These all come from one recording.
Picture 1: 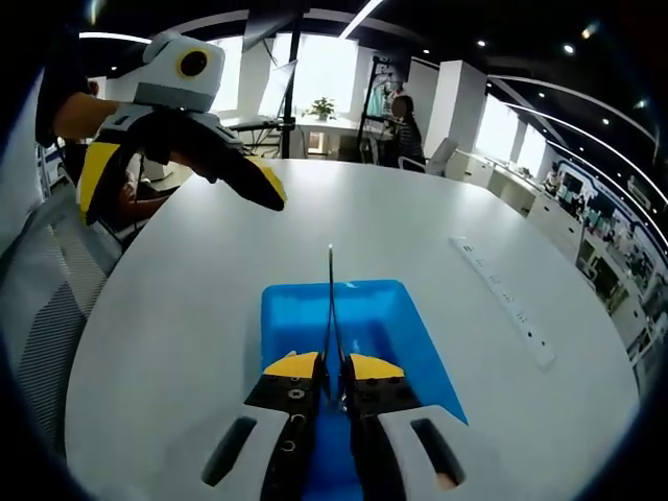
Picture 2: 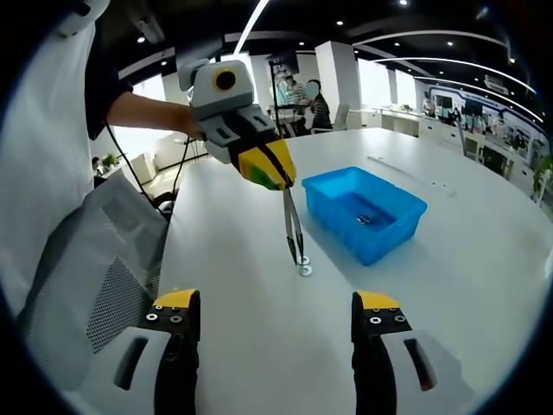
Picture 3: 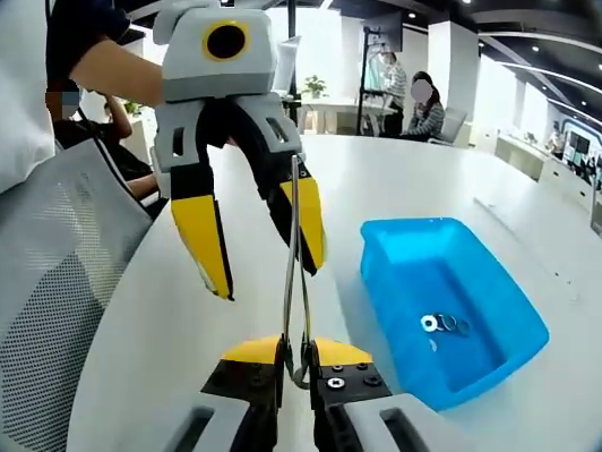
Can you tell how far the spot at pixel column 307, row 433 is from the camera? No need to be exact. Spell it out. eleven centimetres
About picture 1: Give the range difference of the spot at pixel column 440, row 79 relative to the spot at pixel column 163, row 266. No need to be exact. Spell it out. two hundred sixty-four centimetres
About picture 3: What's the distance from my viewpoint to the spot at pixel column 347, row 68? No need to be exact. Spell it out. three hundred forty-three centimetres
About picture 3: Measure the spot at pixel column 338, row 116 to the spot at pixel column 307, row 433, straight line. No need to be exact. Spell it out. two hundred ninety-five centimetres
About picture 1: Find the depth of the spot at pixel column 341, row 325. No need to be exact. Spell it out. twenty centimetres
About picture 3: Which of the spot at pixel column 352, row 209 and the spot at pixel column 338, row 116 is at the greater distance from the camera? the spot at pixel column 338, row 116
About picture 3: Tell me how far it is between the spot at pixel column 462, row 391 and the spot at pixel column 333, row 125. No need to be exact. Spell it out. three hundred nine centimetres
